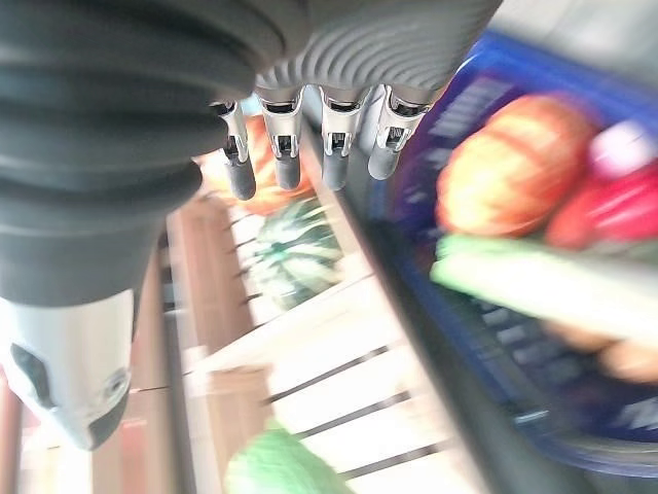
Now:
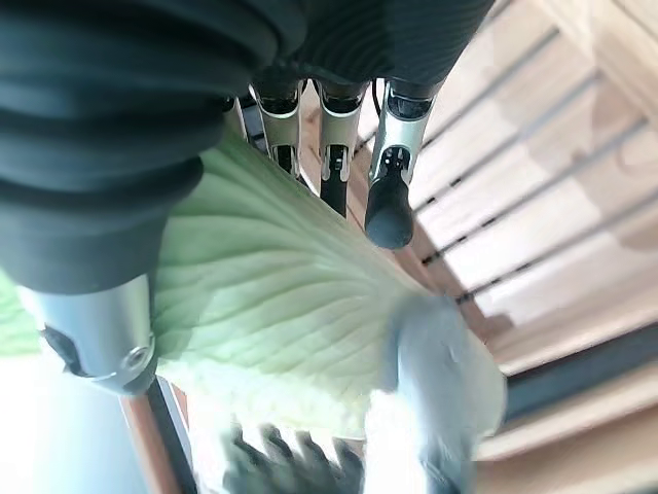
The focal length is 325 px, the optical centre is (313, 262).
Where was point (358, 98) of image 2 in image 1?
on the gripper
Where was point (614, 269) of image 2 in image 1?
out of view
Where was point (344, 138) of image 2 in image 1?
moved
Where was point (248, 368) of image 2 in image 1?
out of view
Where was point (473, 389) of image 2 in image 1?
out of view
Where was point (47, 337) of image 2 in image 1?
on the gripper
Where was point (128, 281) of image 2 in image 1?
on the gripper
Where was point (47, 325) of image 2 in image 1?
on the gripper
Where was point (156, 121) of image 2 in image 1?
on the gripper
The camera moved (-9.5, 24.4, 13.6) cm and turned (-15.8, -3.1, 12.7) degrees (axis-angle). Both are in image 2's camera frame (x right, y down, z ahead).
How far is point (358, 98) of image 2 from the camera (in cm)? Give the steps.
Same point in image 1: it moves with the camera, so can't triangulate
Depth ~ 12.9 cm
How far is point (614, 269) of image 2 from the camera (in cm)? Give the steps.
Same point in image 1: out of view, so can't triangulate
Depth ~ 41.8 cm
